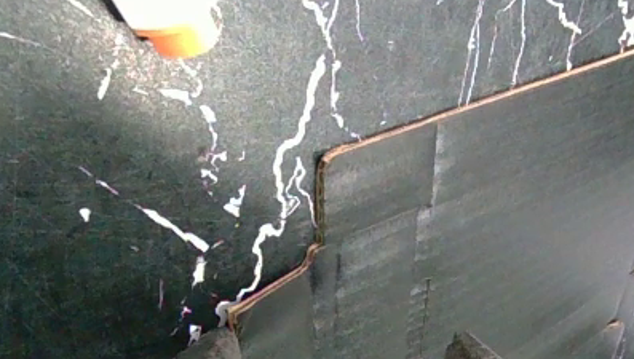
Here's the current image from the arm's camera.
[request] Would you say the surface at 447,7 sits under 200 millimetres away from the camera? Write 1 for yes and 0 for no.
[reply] 1
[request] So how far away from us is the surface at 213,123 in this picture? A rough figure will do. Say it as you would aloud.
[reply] One hundred twenty-five millimetres
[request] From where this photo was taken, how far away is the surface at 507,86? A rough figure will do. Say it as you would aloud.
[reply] One hundred seventy-five millimetres
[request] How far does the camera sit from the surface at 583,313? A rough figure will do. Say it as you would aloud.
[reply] Two hundred sixty-six millimetres
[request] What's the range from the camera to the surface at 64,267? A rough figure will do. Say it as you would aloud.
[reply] One hundred seventeen millimetres
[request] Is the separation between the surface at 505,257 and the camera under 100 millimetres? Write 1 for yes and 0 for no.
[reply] 0
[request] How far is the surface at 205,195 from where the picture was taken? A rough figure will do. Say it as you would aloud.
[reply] One hundred thirty millimetres
